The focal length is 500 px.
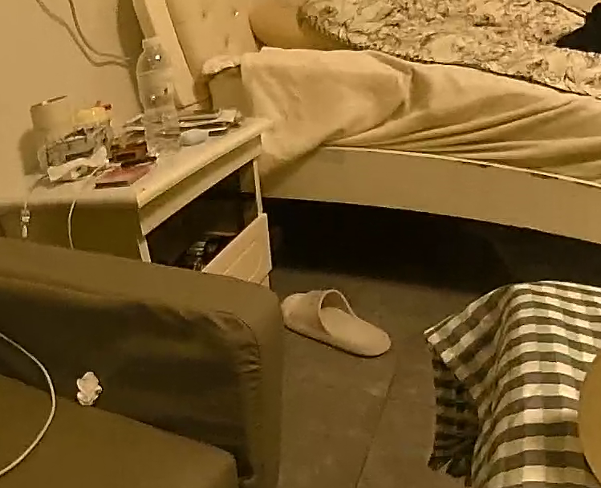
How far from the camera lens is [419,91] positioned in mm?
1027

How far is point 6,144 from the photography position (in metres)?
0.832

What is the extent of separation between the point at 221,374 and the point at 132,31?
1.016 m

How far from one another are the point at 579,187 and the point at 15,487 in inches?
43.16

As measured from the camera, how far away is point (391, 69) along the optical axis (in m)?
1.055

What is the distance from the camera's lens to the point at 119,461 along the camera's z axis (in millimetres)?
444

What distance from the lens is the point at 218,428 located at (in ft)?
1.557

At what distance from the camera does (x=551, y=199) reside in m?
0.966

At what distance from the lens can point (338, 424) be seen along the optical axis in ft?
2.809

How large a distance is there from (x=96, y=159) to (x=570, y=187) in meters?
0.912

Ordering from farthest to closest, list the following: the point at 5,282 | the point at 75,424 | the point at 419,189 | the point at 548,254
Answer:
the point at 548,254 → the point at 419,189 → the point at 5,282 → the point at 75,424

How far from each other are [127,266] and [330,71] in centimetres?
74.1

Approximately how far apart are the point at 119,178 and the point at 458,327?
559mm

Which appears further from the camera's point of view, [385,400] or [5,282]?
[385,400]

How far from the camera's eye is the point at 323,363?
1.014 m

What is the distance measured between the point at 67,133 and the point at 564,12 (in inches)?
59.96

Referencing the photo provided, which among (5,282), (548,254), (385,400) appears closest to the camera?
(5,282)

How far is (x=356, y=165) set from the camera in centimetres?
110.3

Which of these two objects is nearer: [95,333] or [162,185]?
[95,333]

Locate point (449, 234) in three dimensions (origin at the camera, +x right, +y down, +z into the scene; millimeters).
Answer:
(440, -39, 1437)

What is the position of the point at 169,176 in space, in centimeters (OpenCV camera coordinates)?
(-19.8, -10.9, 73.9)

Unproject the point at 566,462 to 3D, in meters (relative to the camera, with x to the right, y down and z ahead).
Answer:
(0.120, 0.092, 0.182)

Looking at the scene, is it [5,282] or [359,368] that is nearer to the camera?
[5,282]
